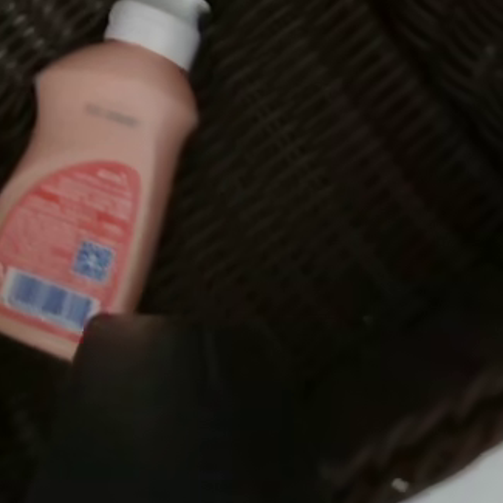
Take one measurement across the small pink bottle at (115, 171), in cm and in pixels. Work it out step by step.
Physical size ≈ 4.6 cm
Endpoints: (29, 140), (170, 192)
Apparent size = √((170 - 29)² + (192 - 140)²) = 150 px
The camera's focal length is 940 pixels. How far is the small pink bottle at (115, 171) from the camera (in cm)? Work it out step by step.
Depth = focal length × physical size / apparent size = 940 × 4.6 / 150 = 28.8 cm
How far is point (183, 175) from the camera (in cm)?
30.6
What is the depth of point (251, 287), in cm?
30.1
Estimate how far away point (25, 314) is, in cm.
28.3
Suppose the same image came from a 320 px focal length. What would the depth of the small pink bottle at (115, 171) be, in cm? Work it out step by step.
Depth = focal length × physical size / apparent size = 320 × 4.6 / 150 = 9.8 cm
